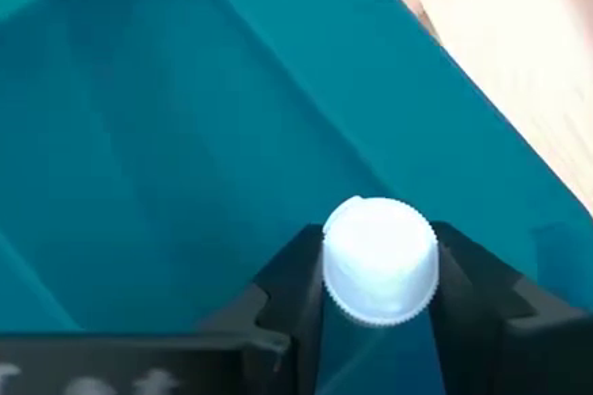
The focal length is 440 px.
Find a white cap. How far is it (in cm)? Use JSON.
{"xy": [380, 255], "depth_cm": 9.2}
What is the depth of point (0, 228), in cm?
13.3
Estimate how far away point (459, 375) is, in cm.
7.6
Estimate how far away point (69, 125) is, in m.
0.142
